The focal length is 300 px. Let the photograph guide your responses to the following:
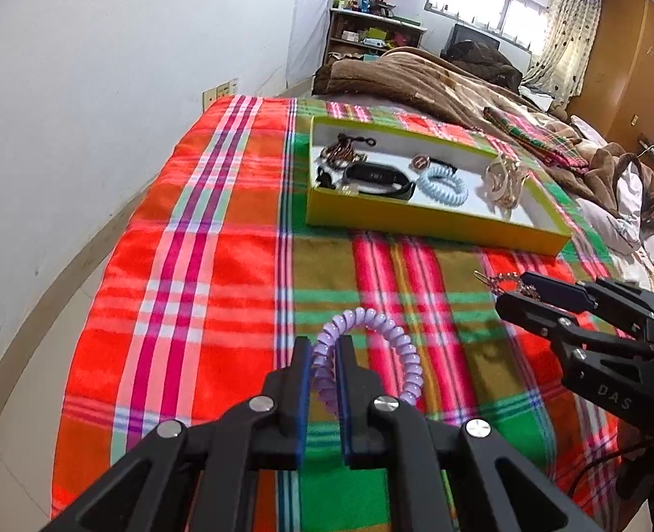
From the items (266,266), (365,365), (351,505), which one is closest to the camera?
(351,505)

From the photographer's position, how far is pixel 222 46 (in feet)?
2.946

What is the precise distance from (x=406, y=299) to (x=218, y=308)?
12.0cm

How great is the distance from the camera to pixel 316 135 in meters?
0.311

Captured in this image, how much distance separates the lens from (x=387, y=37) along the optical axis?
1840 millimetres

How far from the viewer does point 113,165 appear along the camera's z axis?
676mm

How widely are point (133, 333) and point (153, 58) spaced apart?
91.0 cm

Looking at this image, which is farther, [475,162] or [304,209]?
[475,162]

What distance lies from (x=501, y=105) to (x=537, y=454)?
1273 millimetres

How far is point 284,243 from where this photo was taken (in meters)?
0.208

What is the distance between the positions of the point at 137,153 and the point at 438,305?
3.121ft

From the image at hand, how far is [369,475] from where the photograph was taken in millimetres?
118

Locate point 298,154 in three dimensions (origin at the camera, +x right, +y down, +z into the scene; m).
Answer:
(-0.029, -0.114, 0.293)

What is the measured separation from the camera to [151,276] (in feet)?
0.557

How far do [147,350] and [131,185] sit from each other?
0.888 metres

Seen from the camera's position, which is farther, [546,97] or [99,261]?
[546,97]

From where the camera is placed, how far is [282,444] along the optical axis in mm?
68

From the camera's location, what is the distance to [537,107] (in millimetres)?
1764

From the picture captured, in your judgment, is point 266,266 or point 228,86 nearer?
point 266,266

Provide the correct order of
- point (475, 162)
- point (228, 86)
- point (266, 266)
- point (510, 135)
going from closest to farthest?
point (266, 266)
point (475, 162)
point (510, 135)
point (228, 86)

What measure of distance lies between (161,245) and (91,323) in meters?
0.073

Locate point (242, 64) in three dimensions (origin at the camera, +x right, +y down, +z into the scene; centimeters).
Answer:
(-37.1, -90.1, 109.0)

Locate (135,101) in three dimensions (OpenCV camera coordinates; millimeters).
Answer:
(-556, -483, 649)
